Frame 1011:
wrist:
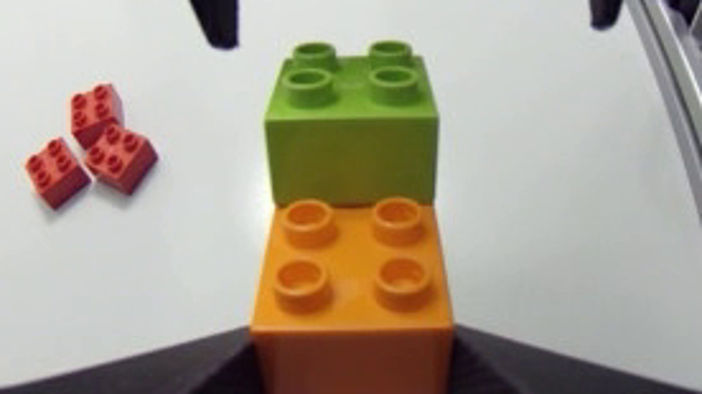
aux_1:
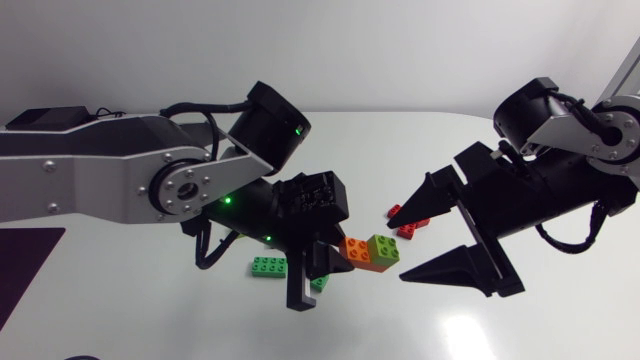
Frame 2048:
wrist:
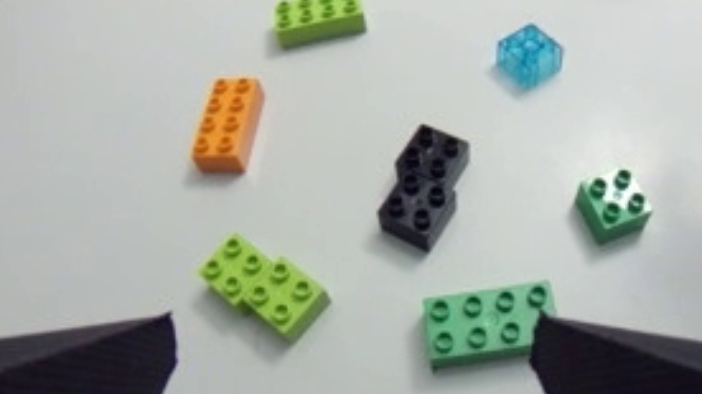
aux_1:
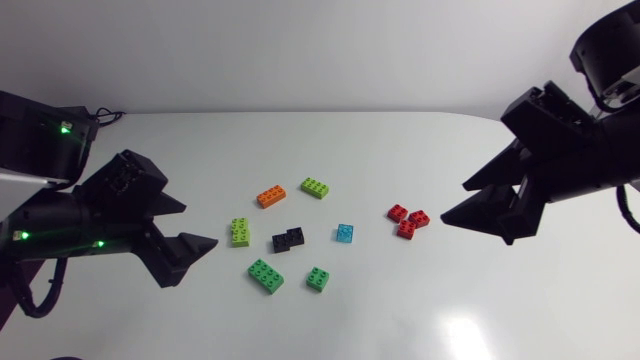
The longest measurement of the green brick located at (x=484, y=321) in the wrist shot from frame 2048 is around 56 millimeters.
